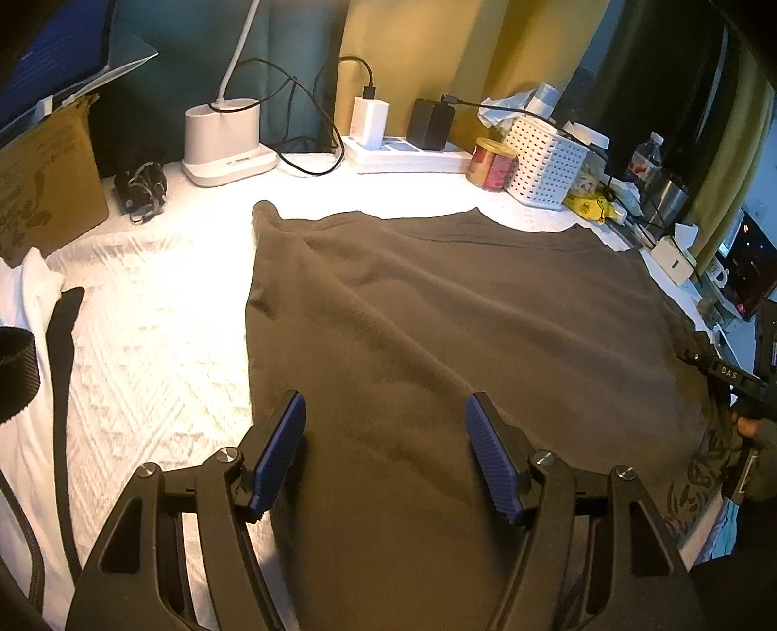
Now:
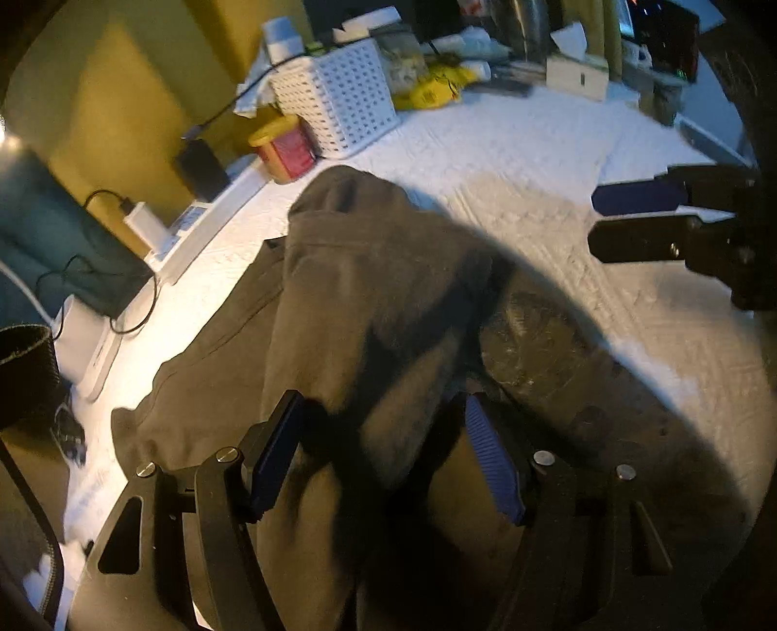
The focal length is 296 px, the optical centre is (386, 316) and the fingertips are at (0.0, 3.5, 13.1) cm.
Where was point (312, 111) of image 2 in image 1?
[530, 160]
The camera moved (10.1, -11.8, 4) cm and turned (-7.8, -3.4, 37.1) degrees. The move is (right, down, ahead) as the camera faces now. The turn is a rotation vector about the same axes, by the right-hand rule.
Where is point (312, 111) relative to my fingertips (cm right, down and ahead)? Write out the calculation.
In image 1: (530, 160)
Lens distortion: too large to triangulate
Estimated depth ≈ 22.5 cm
Right of the camera ≈ -7.0 cm
Down from the camera ≈ -19.5 cm
Offset = (right, down, depth) − fingertips = (-7.0, -19.5, 22.5) − (0.0, 3.5, 13.1) = (-7.0, -23.0, 9.4) cm
Between the fingers? no
